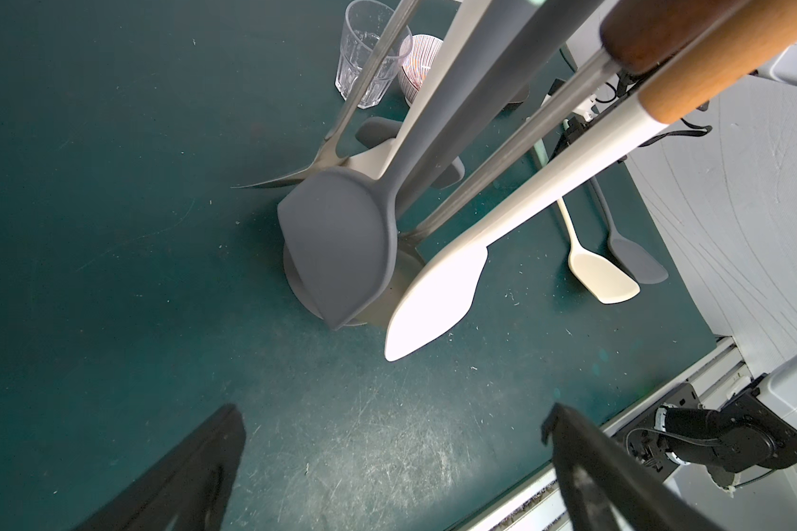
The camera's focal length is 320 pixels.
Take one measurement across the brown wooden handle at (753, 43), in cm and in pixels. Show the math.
True size: about 1.2 cm
Edges: (733, 14), (765, 61)
Size in the image = sqrt((765 - 733)^2 + (61 - 14)^2) = 57 px
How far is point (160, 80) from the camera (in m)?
0.332
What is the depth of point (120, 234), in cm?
27.4
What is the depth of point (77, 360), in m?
0.237
